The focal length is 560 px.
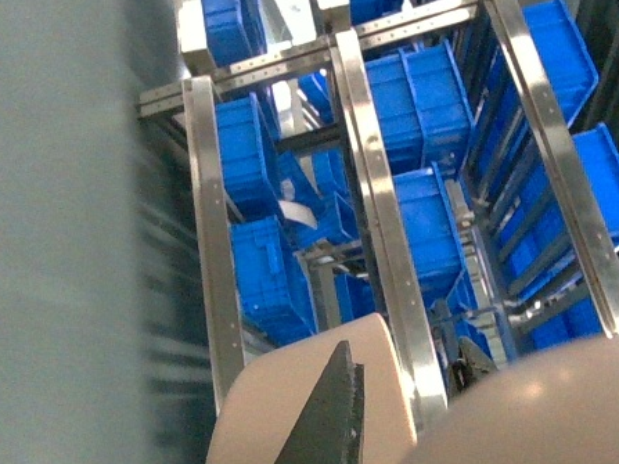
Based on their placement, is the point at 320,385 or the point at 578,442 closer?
the point at 578,442

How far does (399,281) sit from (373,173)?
0.35m

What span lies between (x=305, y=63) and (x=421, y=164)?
579 mm

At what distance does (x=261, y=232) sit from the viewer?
73.41 inches

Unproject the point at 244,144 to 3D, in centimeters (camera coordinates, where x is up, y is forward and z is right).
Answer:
(29.8, 190.1, -21.9)

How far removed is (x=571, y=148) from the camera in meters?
1.58

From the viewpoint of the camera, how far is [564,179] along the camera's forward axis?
1555mm

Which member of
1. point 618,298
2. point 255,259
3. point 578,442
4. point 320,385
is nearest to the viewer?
point 578,442

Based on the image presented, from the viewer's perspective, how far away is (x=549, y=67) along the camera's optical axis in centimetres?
171.0

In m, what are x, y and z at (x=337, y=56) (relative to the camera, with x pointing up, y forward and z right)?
(0.605, 1.891, 0.096)

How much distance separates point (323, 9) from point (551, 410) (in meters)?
2.05

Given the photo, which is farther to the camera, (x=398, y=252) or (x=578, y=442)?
(x=398, y=252)

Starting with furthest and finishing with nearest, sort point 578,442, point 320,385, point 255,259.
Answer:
1. point 255,259
2. point 320,385
3. point 578,442

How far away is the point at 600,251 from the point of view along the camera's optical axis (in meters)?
1.47

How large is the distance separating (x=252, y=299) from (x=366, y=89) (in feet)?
2.54

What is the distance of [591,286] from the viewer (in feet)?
4.83

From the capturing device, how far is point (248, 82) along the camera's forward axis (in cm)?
209.5

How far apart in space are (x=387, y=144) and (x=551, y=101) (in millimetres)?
519

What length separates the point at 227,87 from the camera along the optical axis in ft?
6.90

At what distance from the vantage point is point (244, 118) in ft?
6.36

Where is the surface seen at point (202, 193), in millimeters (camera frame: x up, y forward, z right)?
(128, 1850, -348)

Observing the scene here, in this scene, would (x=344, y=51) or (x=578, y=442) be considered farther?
(x=344, y=51)

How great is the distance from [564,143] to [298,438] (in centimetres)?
169.7
